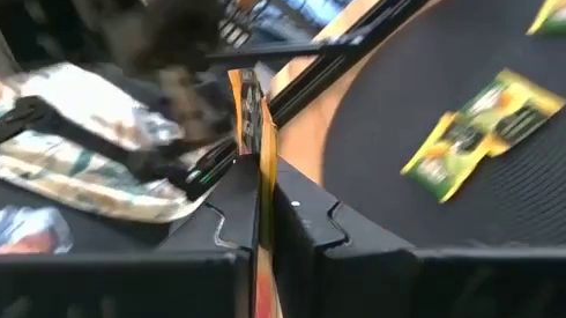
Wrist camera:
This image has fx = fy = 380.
To grasp the yellow tea sachet seen at 439,167, the gripper must open about 7.4 centimeters.
The yellow tea sachet seen at 439,167 is at a depth of 37.4 centimeters.
